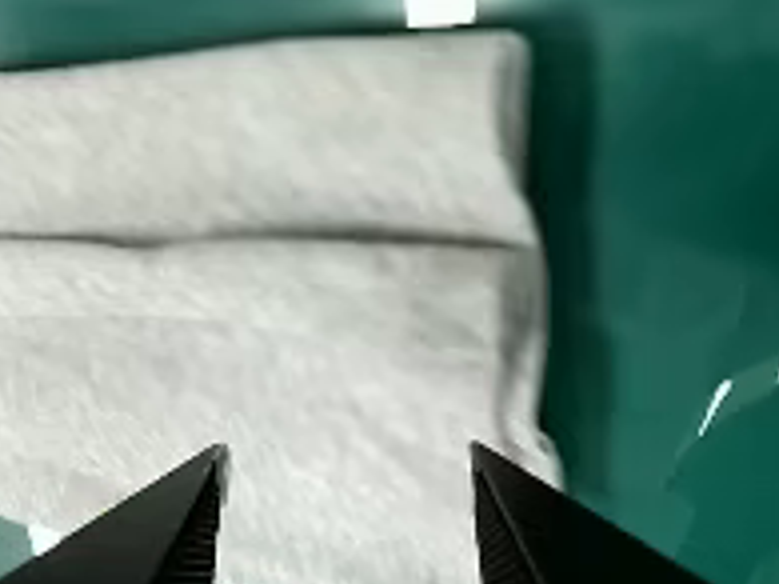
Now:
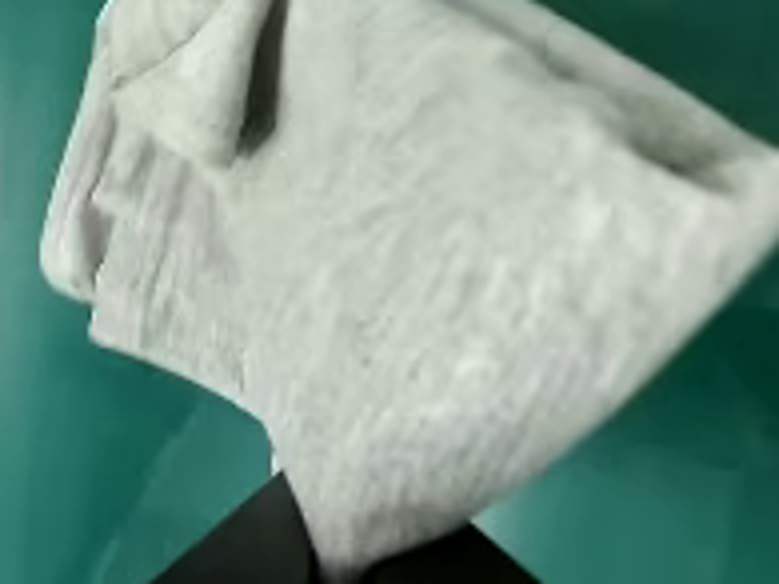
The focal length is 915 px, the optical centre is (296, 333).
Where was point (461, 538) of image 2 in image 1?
on the gripper
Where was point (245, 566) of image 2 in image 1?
on the gripper
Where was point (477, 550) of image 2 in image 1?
on the gripper
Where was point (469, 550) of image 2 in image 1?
on the gripper
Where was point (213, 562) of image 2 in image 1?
on the gripper
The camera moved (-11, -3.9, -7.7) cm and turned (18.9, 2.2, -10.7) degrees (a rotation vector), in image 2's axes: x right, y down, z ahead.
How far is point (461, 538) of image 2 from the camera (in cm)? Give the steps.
Same point in image 1: it moves with the camera, so can't triangulate
Depth by eye ≈ 12.4 cm
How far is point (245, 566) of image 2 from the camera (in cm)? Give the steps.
Same point in image 1: it moves with the camera, so can't triangulate
Depth by eye ≈ 11.6 cm
